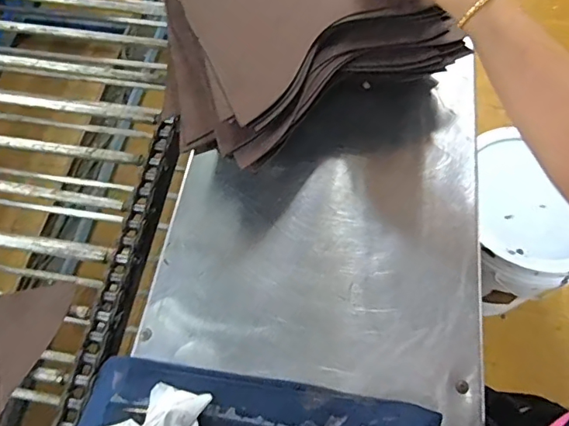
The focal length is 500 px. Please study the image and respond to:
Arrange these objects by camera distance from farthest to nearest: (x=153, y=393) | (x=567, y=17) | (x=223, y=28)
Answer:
(x=567, y=17), (x=223, y=28), (x=153, y=393)

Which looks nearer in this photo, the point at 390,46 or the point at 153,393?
the point at 153,393

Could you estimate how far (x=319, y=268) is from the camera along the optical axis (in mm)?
480

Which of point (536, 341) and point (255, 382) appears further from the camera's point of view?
point (536, 341)

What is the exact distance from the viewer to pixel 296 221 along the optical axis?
50.0 centimetres

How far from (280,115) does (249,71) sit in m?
0.052

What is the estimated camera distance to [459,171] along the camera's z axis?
1.707ft

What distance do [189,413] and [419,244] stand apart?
0.253m

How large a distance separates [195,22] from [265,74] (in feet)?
0.303

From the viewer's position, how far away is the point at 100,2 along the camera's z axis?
2.132 ft

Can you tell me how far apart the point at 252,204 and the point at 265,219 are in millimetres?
21

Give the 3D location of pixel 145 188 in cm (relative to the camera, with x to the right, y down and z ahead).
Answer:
(-15.0, -2.8, 53.8)

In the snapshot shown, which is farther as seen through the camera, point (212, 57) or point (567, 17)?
point (567, 17)

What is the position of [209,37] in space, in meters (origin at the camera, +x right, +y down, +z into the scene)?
(-0.071, -0.168, 0.468)

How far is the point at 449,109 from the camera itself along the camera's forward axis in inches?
21.85

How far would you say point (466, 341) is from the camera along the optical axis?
446 millimetres

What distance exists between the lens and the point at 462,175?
51.7 cm

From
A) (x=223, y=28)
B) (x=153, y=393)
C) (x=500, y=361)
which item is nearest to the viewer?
(x=153, y=393)

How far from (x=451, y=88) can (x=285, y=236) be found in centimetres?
25.5

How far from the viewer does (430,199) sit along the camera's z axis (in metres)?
0.508

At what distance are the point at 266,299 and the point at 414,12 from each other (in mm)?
311

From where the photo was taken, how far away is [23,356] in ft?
1.517

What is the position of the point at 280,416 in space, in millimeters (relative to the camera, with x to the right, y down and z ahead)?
(-3, 163, 422)
